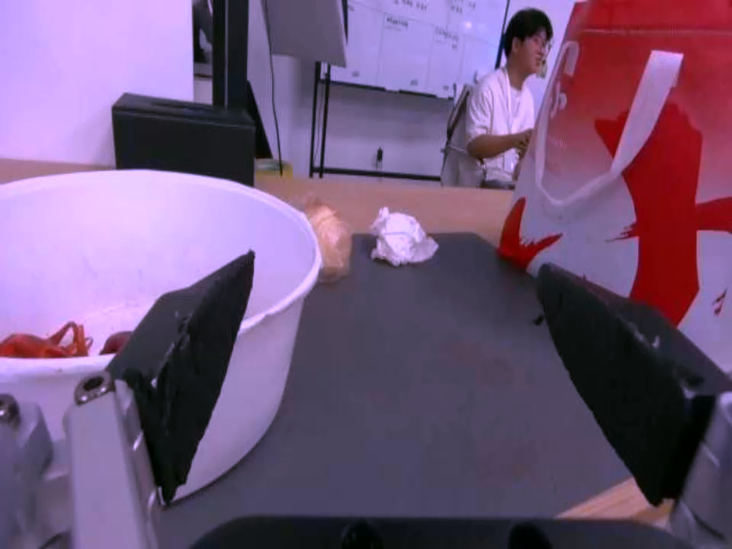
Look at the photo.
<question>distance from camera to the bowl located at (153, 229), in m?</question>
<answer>0.322</answer>
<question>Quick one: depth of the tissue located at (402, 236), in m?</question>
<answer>0.504</answer>
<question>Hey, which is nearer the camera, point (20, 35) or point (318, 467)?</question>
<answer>point (318, 467)</answer>
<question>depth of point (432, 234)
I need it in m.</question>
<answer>0.622</answer>
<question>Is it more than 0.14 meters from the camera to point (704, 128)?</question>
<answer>Yes.</answer>
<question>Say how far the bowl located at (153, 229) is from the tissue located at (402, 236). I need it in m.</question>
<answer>0.298</answer>
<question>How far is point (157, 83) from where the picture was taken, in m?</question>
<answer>0.640</answer>
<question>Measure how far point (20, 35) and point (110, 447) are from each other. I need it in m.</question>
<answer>0.745</answer>
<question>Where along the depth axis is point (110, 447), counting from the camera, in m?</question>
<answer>0.064</answer>
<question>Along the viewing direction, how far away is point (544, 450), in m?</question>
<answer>0.286</answer>
